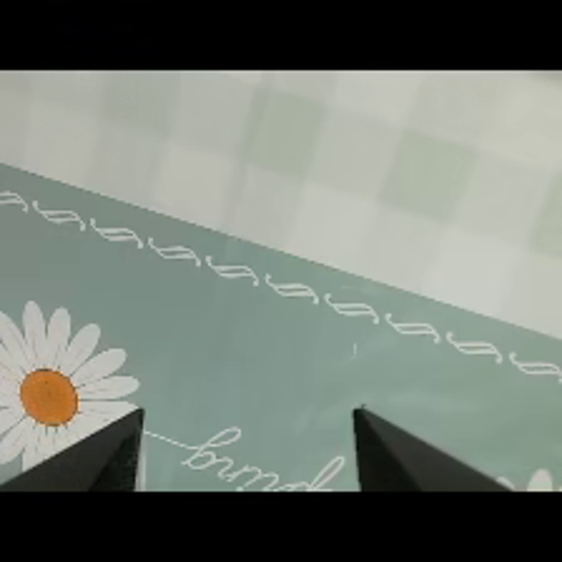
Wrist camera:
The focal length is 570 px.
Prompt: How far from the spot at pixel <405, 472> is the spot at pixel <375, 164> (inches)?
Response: ~8.1 in.

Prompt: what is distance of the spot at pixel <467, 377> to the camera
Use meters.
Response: ~0.339 m.

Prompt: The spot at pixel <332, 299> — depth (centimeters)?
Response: ~33.6 cm.

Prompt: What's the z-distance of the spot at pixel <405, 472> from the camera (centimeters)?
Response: ~15.1 cm.

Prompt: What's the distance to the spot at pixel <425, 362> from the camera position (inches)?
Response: ~13.4 in.

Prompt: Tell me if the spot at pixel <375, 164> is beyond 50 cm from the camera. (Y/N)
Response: N.

